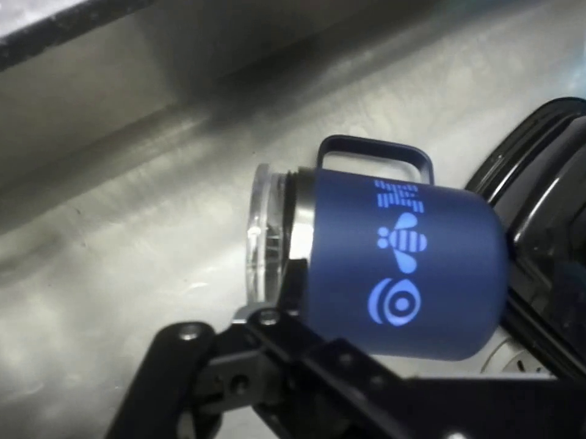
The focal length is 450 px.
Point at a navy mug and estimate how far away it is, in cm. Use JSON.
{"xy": [377, 258], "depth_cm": 18.6}
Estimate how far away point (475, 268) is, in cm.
19.7
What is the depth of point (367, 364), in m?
0.09
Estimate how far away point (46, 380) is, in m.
0.24
